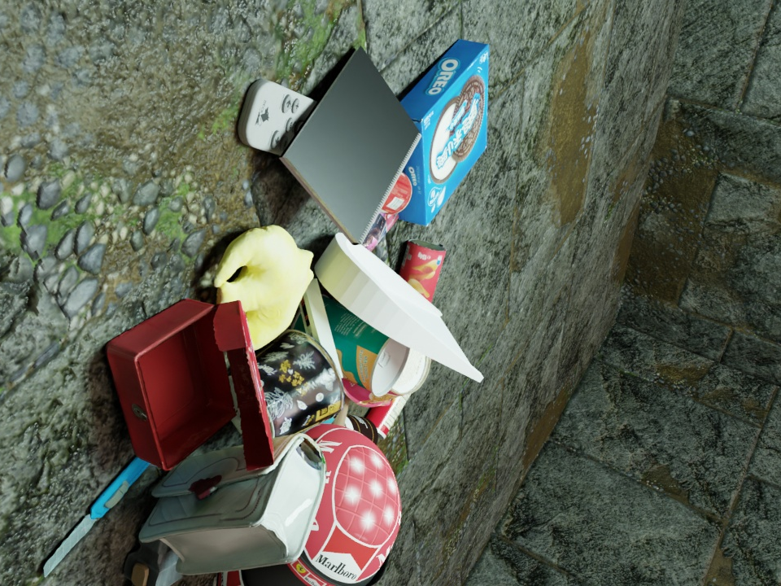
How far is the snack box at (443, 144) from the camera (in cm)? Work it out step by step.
Opposite edges: (486, 44), (400, 219)
Physical size across the view ≈ 30.3 cm
Size in the image = sqrt((486 - 400)^2 + (219 - 44)^2) = 195 px
Focal length ≈ 750 px
Distance from the camera = focal length * physical size / size in the image = 750 * 30.3 / 195 = 116.5 cm
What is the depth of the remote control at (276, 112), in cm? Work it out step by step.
Opposite edges: (285, 87), (258, 150)
Physical size across the view ≈ 7.9 cm
Size in the image = sqrt((285 - 258)^2 + (150 - 87)^2) = 69 px
Distance from the camera = focal length * physical size / size in the image = 750 * 7.9 / 69 = 85.9 cm
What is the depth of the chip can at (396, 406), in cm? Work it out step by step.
Opposite edges: (429, 358), (377, 433)
Physical size across the view ≈ 17.4 cm
Size in the image = sqrt((429 - 377)^2 + (433 - 358)^2) = 91 px
Distance from the camera = focal length * physical size / size in the image = 750 * 17.4 / 91 = 143.4 cm
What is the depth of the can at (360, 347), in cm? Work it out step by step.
Opposite edges: (322, 296), (408, 354)
Physical size across the view ≈ 14.8 cm
Size in the image = sqrt((408 - 322)^2 + (354 - 296)^2) = 104 px
Distance from the camera = focal length * physical size / size in the image = 750 * 14.8 / 104 = 106.7 cm
